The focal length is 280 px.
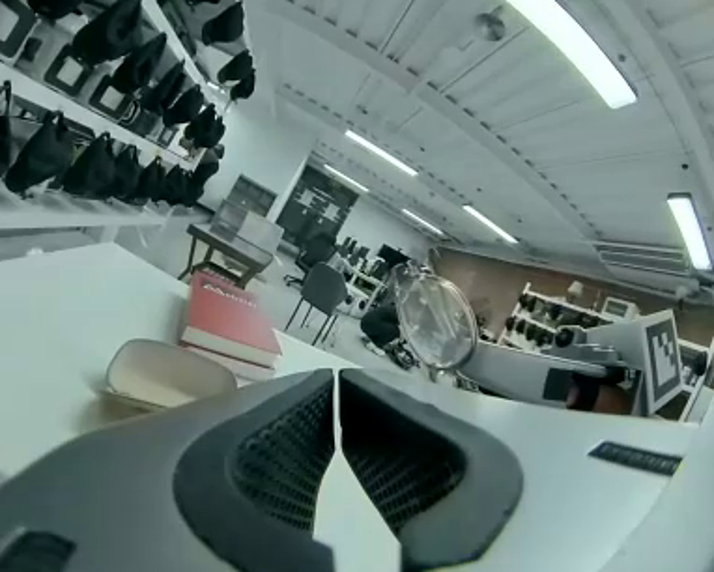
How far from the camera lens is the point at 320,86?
3.192 metres

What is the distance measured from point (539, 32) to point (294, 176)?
11.257 feet

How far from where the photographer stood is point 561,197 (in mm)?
2953

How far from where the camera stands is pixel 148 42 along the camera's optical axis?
1.872ft

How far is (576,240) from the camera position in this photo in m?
3.703

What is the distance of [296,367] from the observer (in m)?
0.624

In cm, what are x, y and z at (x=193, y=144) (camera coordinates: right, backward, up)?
(-106.9, -150.3, 89.5)

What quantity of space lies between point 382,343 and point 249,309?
3.216 meters

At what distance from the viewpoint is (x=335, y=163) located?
3944mm

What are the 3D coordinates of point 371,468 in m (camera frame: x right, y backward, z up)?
(0.006, -0.097, -0.066)

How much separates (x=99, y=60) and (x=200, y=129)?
2.956 ft

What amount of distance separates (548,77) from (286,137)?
133.43 inches

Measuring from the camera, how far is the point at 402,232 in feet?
15.073

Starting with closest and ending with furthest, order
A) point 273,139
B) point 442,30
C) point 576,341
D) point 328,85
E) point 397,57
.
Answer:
1. point 576,341
2. point 442,30
3. point 397,57
4. point 328,85
5. point 273,139

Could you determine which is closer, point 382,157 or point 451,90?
point 451,90

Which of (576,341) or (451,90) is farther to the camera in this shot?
(451,90)

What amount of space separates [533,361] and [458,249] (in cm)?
495.0

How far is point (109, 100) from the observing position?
72.3 cm

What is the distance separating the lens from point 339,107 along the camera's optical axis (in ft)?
11.672

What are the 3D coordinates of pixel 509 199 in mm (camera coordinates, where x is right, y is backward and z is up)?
(2281, -3813, 1209)

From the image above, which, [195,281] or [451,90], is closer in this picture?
[195,281]

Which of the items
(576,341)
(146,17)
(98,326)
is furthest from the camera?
(146,17)

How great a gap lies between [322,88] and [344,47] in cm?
132.9
